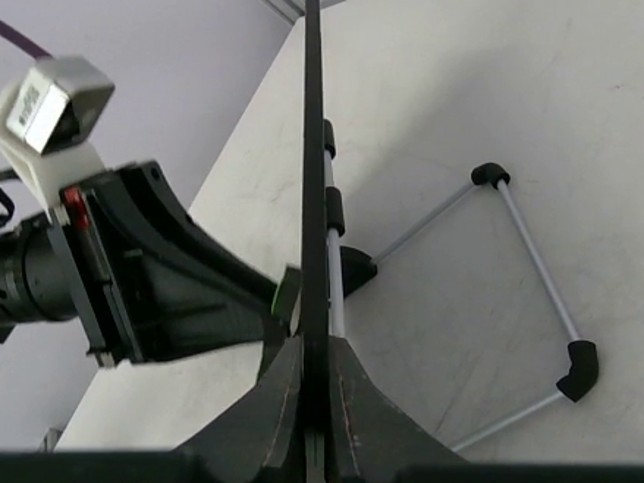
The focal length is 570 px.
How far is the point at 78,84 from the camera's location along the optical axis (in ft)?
0.882

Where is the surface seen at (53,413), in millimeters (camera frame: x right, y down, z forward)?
(-400, 256, 830)

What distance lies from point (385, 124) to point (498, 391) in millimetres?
273

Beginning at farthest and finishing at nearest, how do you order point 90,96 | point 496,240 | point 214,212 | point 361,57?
point 214,212
point 361,57
point 496,240
point 90,96

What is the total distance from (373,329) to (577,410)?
14.7 centimetres

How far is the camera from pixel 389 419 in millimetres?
90

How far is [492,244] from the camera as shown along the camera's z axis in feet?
1.033

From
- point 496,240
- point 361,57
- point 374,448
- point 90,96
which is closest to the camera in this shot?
point 374,448

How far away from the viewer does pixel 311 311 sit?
0.129 meters

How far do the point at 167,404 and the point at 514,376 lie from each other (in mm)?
387

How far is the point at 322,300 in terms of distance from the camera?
0.129 meters

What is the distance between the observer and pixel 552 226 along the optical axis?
0.947 ft

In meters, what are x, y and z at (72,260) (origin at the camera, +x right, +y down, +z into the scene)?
(-0.124, 0.010, 0.282)

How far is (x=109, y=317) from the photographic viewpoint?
29.5cm

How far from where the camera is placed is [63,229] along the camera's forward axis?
0.278 m

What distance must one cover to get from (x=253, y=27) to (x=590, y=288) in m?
0.713

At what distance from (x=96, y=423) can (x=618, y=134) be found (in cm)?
65.3

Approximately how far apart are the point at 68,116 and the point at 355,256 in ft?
0.653

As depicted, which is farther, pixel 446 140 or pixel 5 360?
pixel 5 360

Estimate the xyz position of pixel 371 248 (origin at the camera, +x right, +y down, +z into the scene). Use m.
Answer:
(0.035, 0.006, 0.404)

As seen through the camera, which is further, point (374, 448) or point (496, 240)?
point (496, 240)

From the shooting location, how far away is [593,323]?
24.5cm

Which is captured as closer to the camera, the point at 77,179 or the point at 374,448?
the point at 374,448
